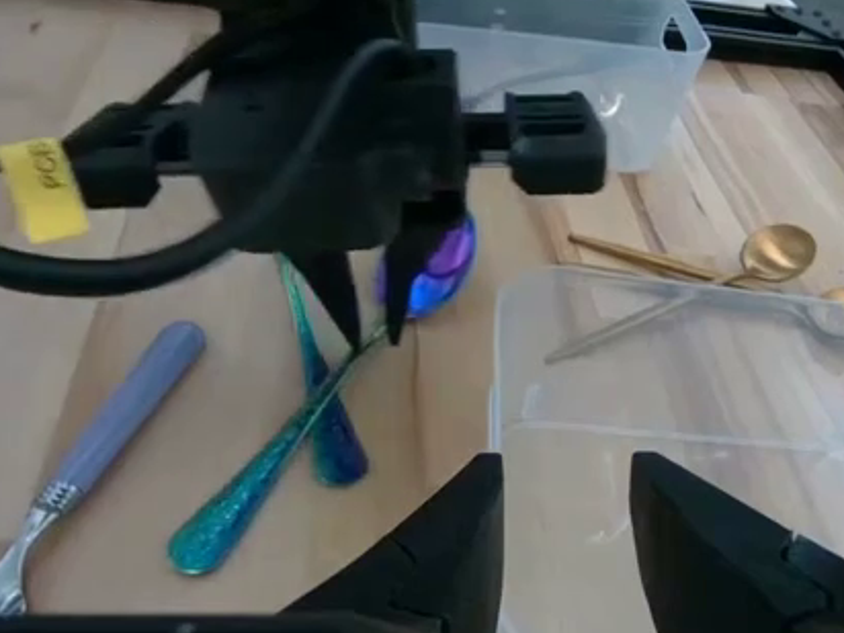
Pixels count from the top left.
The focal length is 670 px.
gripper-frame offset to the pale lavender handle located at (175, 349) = 150mm to the left, then 35mm down, then 161mm forward
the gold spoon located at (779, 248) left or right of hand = right
